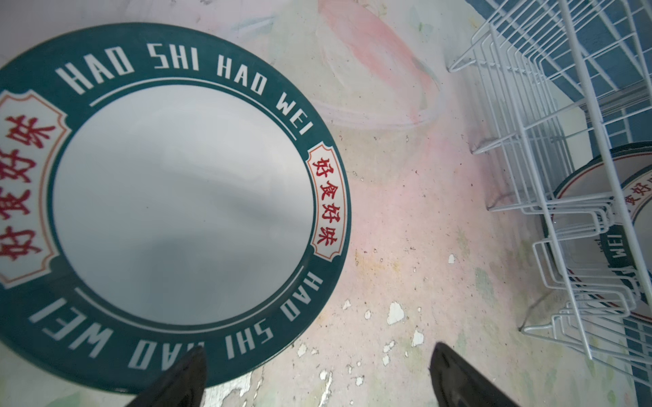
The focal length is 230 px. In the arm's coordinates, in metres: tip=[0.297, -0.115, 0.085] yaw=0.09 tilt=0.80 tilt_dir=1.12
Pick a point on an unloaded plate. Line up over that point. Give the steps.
Unloaded plate: pixel (184, 207)
Where the gripper would land: (282, 333)
Offset right in the picture: about -0.055 m
Offset up in the picture: about 0.066 m
Picture right, in the arm's axes = (cos(yaw), sin(yaw)) = (cos(0.09), sin(0.09)) = (0.996, 0.090)
Picture up, in the arm's axes = (-sin(yaw), cos(yaw)) = (-0.090, 0.996)
Move = offset right * picture right + offset up * picture up = -0.055 * (0.996, 0.090) + 0.066 * (-0.090, 0.996) = (-0.061, 0.061) m
Target = tip + move = (0.297, -0.115) + (-0.061, 0.061) = (0.236, -0.054) m
Distance to move = sqrt((-0.061)^2 + 0.061^2) = 0.086 m
Lined up already (within 0.02 m)? 0.086 >= 0.02, so no
